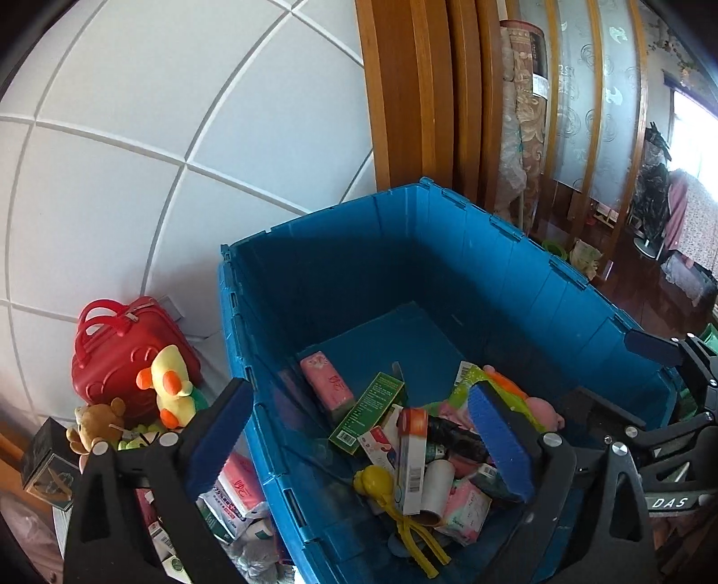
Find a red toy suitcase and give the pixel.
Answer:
(121,355)

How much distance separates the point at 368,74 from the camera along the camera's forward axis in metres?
0.466

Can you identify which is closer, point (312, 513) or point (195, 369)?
point (312, 513)

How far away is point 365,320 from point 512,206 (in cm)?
79.7

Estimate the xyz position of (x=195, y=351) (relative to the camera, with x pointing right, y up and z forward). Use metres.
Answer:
(-0.435, -0.126, 0.644)

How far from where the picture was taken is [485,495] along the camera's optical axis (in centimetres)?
29.4

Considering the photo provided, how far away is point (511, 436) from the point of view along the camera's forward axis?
72 millimetres

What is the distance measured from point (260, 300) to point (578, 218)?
5.044 feet

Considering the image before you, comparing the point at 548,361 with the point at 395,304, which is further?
the point at 395,304

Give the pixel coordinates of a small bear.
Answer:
(97,425)

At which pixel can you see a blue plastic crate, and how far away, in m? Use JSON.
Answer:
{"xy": [516, 279], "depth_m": 0.374}

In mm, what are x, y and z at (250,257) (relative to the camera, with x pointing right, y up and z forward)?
(-184, 82, 445)

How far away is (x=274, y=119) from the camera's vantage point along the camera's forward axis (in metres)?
0.491

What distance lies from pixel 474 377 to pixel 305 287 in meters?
0.347

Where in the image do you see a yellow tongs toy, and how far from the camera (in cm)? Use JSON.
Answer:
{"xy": [389, 507], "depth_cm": 30.3}

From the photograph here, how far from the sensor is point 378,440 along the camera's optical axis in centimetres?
37.1

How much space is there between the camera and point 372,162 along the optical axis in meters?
0.704

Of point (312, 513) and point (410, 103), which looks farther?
point (410, 103)

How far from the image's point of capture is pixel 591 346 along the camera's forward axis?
0.269m

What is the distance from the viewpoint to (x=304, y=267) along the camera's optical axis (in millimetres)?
506

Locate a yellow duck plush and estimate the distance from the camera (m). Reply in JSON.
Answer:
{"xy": [173, 387], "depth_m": 0.400}

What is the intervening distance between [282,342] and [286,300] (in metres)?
0.099
